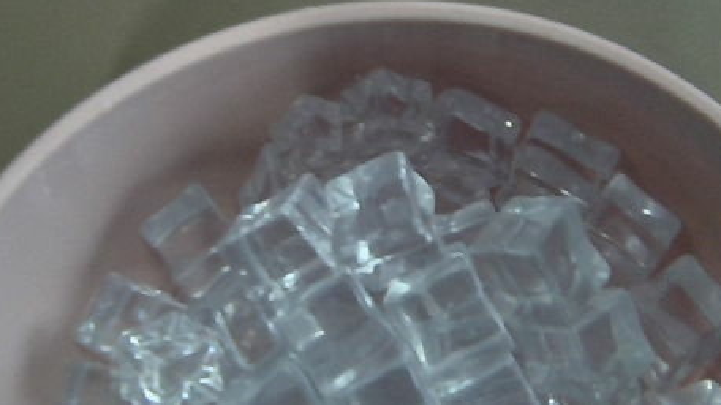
the ice seen at [634, 230] span across: 2.0 centimeters
camera-to-ice seen at [634, 230] distance: 17.9 centimeters
